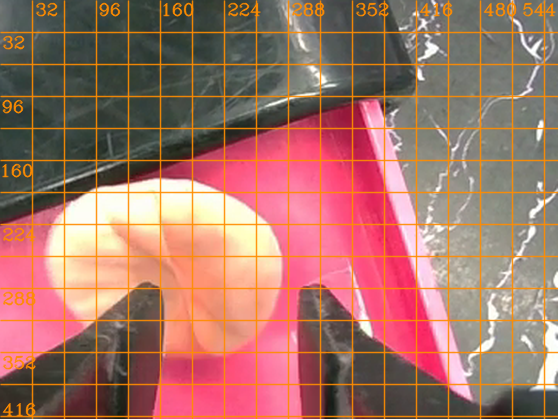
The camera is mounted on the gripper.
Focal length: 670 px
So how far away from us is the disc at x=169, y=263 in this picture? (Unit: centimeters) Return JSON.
{"result_cm": 17.4}
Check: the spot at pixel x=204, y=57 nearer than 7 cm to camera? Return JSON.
{"result": false}
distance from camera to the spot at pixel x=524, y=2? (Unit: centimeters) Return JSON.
{"result_cm": 33.9}
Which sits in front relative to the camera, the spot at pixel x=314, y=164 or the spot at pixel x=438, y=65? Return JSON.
{"result": "spot at pixel x=314, y=164"}
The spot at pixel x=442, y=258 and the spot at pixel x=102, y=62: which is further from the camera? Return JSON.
{"result": "spot at pixel x=442, y=258"}
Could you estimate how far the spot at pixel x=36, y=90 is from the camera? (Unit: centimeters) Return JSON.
{"result_cm": 15.1}
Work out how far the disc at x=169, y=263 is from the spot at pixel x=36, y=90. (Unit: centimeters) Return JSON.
{"result_cm": 5.4}
